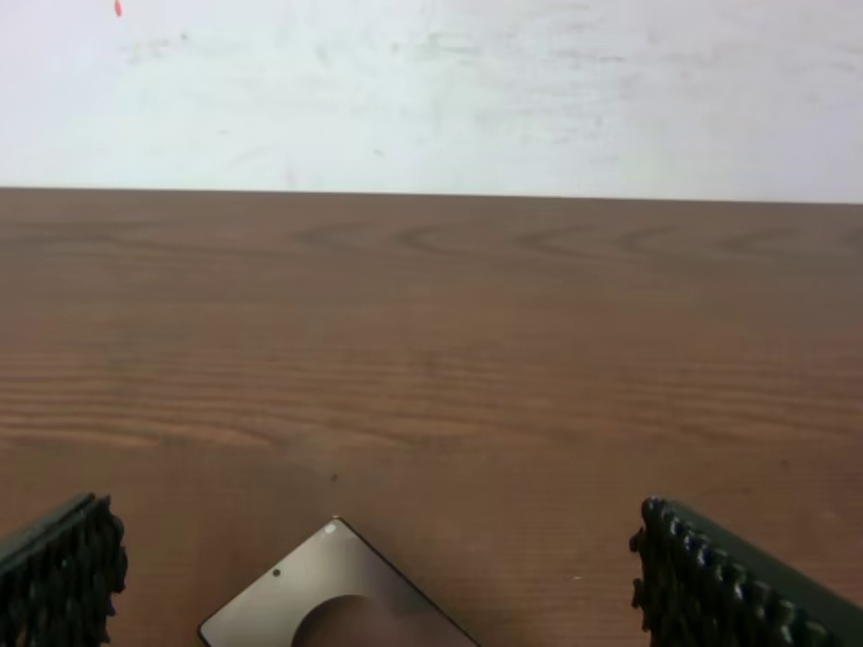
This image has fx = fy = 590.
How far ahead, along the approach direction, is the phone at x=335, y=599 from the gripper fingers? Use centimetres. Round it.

10 cm

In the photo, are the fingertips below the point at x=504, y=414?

yes

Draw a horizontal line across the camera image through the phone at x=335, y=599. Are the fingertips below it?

no

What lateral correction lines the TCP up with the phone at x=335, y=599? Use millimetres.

left 24 mm

